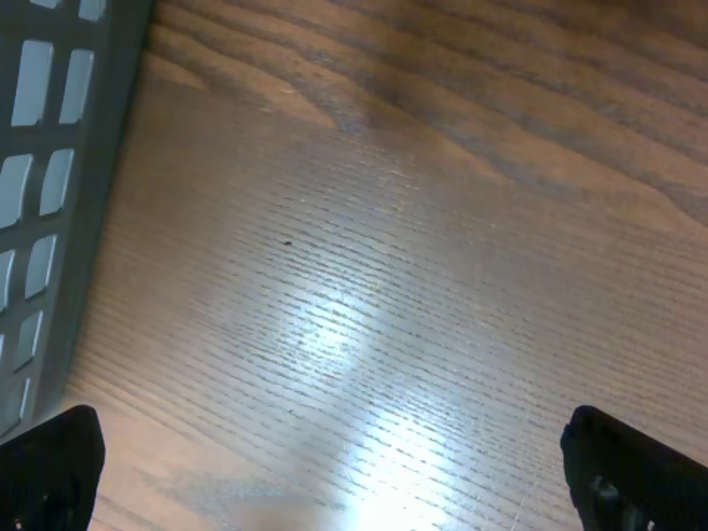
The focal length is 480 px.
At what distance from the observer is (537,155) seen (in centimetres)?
19.2

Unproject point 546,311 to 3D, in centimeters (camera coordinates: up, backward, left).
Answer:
(-2.0, -20.7, -8.1)

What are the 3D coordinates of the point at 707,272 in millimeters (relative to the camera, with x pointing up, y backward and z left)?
(-3, -192, -137)

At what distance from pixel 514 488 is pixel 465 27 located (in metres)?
0.206

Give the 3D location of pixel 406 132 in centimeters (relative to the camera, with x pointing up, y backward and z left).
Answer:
(5.5, -19.8, -2.1)

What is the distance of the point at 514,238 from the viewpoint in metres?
0.202

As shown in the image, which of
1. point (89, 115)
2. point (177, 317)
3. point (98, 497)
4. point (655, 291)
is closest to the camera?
point (89, 115)

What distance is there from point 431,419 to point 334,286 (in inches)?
3.11

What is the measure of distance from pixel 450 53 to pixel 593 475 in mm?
156

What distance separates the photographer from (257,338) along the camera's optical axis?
0.771 feet

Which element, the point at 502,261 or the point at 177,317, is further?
the point at 177,317

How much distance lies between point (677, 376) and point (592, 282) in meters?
0.054

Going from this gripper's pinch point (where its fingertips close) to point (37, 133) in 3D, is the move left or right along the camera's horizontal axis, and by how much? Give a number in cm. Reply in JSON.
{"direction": "left", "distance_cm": 9.8}

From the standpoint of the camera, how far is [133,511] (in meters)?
0.282

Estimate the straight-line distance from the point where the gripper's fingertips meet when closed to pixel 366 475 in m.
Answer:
0.167

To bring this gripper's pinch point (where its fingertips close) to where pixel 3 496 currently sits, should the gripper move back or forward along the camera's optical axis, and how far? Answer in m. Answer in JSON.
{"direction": "back", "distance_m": 0.027}

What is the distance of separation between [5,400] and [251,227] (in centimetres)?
13.0

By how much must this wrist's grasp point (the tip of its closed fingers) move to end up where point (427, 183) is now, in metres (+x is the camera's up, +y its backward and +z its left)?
(0.068, -0.107, -0.036)

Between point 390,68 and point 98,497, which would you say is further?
point 98,497

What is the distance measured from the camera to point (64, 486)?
3.24 inches

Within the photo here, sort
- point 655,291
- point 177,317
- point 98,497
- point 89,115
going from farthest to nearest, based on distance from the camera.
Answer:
point 98,497 > point 177,317 > point 655,291 > point 89,115

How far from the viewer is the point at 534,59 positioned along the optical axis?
0.600 ft

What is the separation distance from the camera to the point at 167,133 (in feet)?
0.705

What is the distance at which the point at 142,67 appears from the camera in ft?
0.685

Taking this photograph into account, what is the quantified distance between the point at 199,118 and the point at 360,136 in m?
0.073

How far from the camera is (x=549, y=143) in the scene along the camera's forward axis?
0.622 ft

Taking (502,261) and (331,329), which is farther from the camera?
(331,329)
